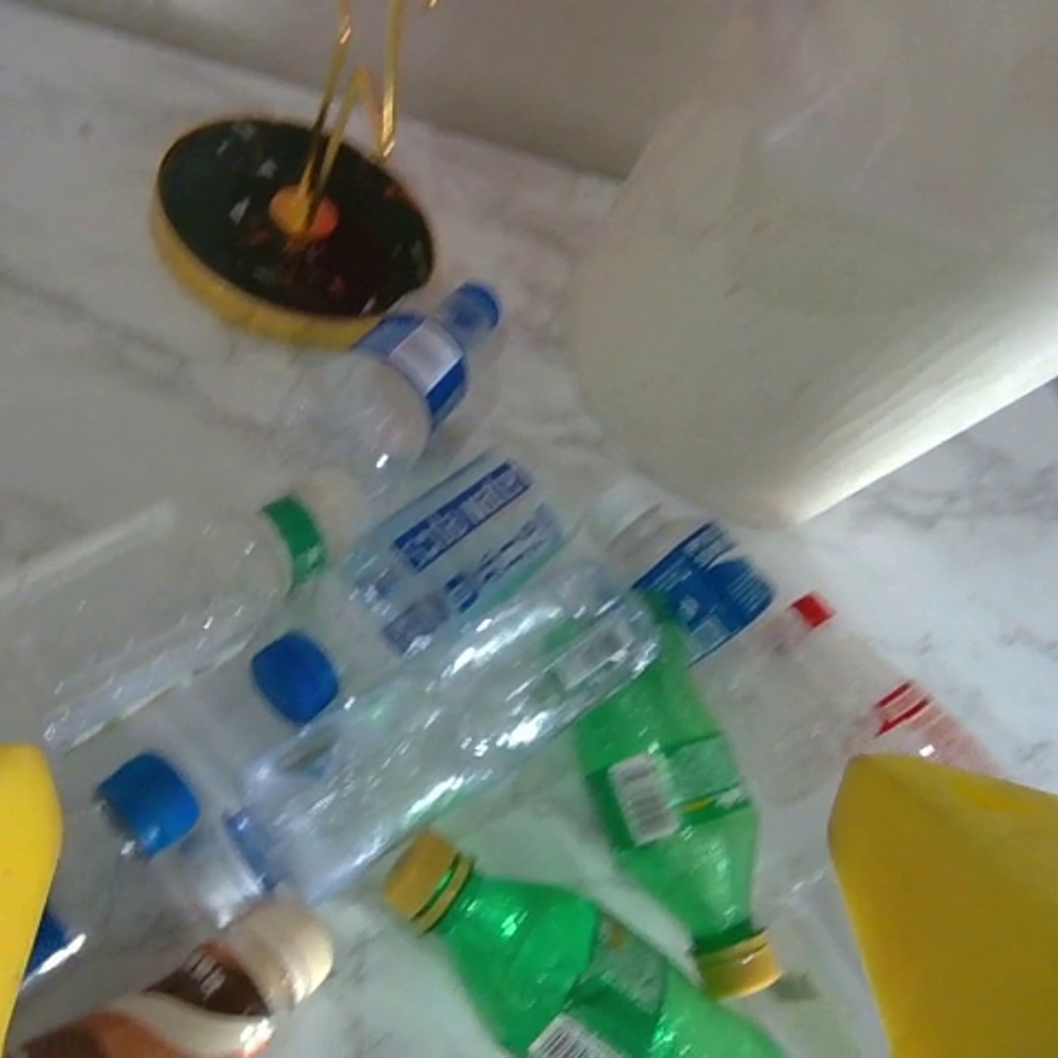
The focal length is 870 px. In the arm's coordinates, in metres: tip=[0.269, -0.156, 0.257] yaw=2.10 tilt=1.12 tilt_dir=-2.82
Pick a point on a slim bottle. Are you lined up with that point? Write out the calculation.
Slim bottle: pixel (214, 1008)
Going straight down, the gripper lands at: (170, 963)
Offset right in the picture ≈ 0.014 m
Offset up in the picture ≈ -0.013 m
Picture right, in the arm's axes = (cos(yaw), sin(yaw)) = (cos(2.10), sin(2.10)) = (-0.505, 0.863)
Picture up, in the arm's axes = (-sin(yaw), cos(yaw)) = (-0.863, -0.505)
Move = offset right * picture right + offset up * picture up = 0.014 * (-0.505, 0.863) + (-0.013) * (-0.863, -0.505) = (0.004, 0.019) m
Goal = tip + move = (0.269, -0.156) + (0.004, 0.019) = (0.273, -0.137) m
Distance to move = sqrt(0.004^2 + 0.019^2) = 0.019 m
Lined up (within 0.02 m)? 0.019 < 0.02, so yes
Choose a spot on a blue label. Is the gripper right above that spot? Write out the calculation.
Blue label: pixel (706, 583)
Going straight down, the gripper lands at: (170, 963)
Offset right in the picture ≈ 0.200 m
Offset up in the picture ≈ 0.160 m
Picture right, in the arm's axes = (cos(yaw), sin(yaw)) = (cos(2.10), sin(2.10)) = (-0.505, 0.863)
Picture up, in the arm's axes = (-sin(yaw), cos(yaw)) = (-0.863, -0.505)
Move = offset right * picture right + offset up * picture up = 0.200 * (-0.505, 0.863) + 0.160 * (-0.863, -0.505) = (-0.239, 0.092) m
Goal = tip + move = (0.269, -0.156) + (-0.239, 0.092) = (0.030, -0.064) m
Distance to move = sqrt((-0.239)^2 + 0.092^2) = 0.256 m
Lined up (within 0.02 m)? 0.256 >= 0.02, so no
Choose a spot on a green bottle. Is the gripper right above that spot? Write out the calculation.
Green bottle: pixel (675, 810)
Going straight down, the gripper lands at: (170, 963)
Offset right in the picture ≈ 0.173 m
Offset up in the picture ≈ 0.059 m
Picture right, in the arm's axes = (cos(yaw), sin(yaw)) = (cos(2.10), sin(2.10)) = (-0.505, 0.863)
Picture up, in the arm's axes = (-sin(yaw), cos(yaw)) = (-0.863, -0.505)
Move = offset right * picture right + offset up * picture up = 0.173 * (-0.505, 0.863) + 0.059 * (-0.863, -0.505) = (-0.138, 0.120) m
Goal = tip + move = (0.269, -0.156) + (-0.138, 0.120) = (0.131, -0.036) m
Distance to move = sqrt((-0.138)^2 + 0.120^2) = 0.183 m
Lined up (within 0.02 m)? 0.183 >= 0.02, so no
